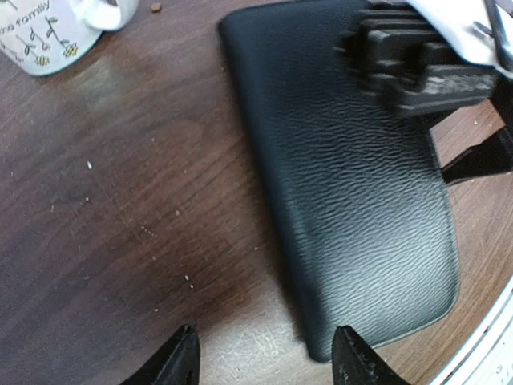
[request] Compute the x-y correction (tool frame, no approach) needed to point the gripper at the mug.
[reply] Left: 0.127 metres / up: 0.137 metres
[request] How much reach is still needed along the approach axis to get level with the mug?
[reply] 0.088 metres
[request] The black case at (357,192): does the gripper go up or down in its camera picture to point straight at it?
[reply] Up
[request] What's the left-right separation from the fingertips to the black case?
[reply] Right: 0.045 metres
